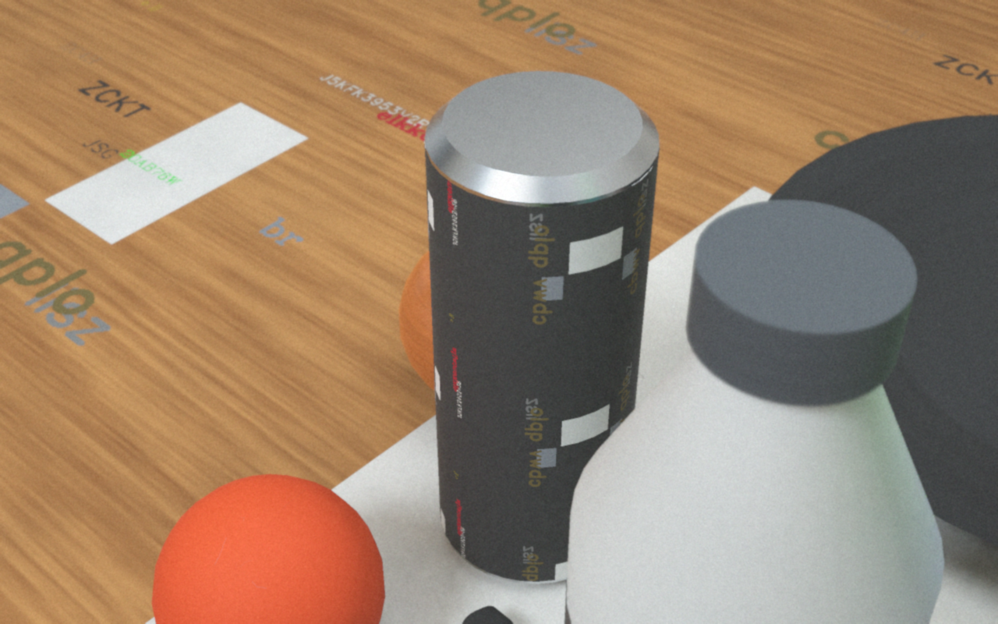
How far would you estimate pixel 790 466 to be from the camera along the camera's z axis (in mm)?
182

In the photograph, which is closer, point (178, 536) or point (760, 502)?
point (760, 502)

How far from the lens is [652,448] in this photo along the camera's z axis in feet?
0.64

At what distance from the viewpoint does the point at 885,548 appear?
19.0 centimetres

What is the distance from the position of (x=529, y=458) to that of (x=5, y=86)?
0.36 m

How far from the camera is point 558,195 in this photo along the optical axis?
274 millimetres

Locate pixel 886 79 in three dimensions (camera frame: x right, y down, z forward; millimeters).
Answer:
(172, -104, 579)

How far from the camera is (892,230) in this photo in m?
0.47

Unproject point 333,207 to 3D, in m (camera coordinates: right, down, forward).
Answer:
(-0.064, -0.041, 0.502)

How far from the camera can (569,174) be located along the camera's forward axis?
27.5 centimetres

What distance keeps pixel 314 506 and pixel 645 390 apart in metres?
0.14

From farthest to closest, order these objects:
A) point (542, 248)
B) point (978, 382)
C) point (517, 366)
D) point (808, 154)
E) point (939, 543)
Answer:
point (808, 154) → point (978, 382) → point (517, 366) → point (542, 248) → point (939, 543)

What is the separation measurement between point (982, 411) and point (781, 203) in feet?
0.81

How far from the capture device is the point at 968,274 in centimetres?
46.0

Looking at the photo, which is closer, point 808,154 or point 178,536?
point 178,536

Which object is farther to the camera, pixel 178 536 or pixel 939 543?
pixel 178 536

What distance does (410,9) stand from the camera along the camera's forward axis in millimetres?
630

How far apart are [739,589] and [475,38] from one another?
0.46 metres

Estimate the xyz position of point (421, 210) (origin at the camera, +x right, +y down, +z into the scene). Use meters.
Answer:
(-0.030, -0.039, 0.501)

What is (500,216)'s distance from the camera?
27.8cm

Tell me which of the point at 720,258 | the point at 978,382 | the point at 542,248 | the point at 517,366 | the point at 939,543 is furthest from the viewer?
the point at 978,382

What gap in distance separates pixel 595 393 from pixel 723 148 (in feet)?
0.81

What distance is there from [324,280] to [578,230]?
204 millimetres
